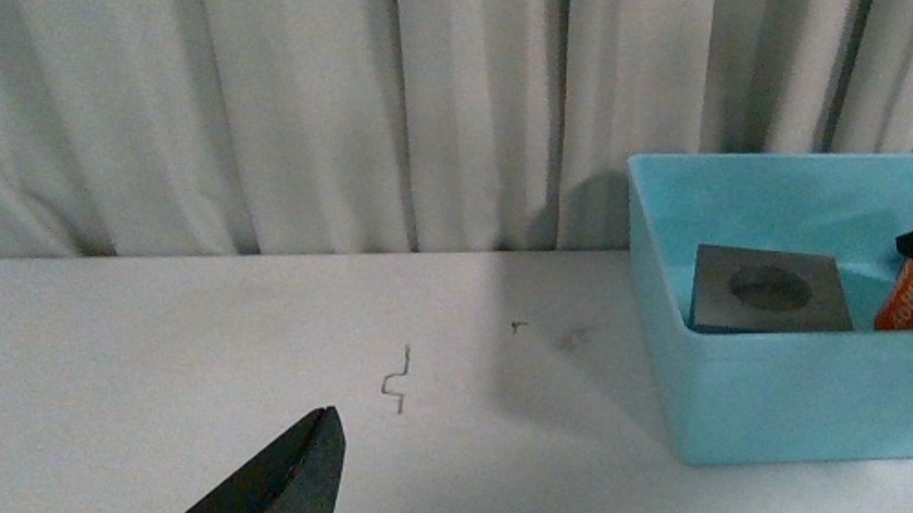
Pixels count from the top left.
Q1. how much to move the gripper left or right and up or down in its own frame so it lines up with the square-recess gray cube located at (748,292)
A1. right by 11.0 centimeters; down by 17.6 centimeters

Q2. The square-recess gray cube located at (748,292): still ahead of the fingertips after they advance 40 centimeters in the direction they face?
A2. no

